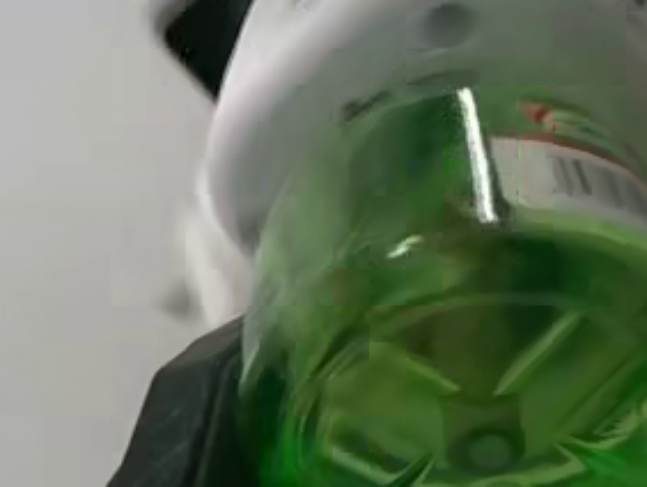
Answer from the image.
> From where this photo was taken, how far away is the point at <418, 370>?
2.9 inches.
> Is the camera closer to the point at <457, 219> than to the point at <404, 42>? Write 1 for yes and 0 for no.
1
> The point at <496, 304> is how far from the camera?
2.8 inches.
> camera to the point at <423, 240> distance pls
2.8 inches.
